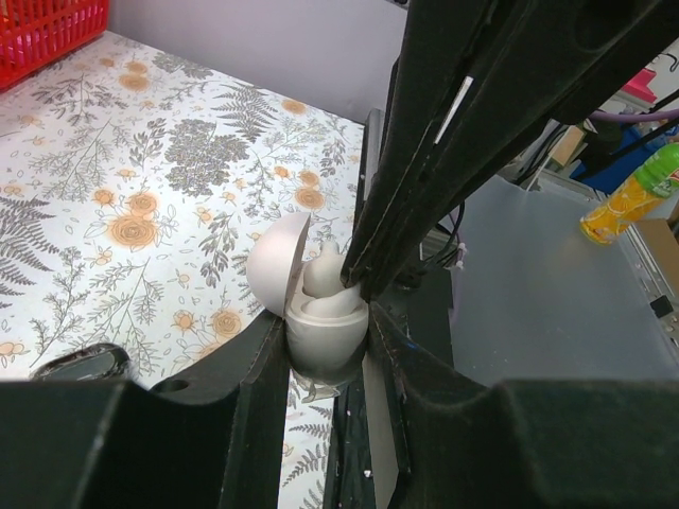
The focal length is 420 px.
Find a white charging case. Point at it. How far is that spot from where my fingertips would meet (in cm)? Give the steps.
Where the fingertips would meet: at (327, 308), depth ≈ 14.9 cm
White charging case: at (326, 347), depth ≈ 11.1 cm
Forward = object depth - fingertip depth = 11.1 - 14.9 = -3.8 cm
Right of the fingertips ≈ 0.0 cm
Down from the fingertips ≈ 0.6 cm
Straight-line distance = √(forward² + right² + down²) = √((-3.8)² + 0.0² + 0.6²) = 3.8 cm
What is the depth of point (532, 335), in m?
0.530
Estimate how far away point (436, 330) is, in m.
0.477
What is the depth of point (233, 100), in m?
0.639
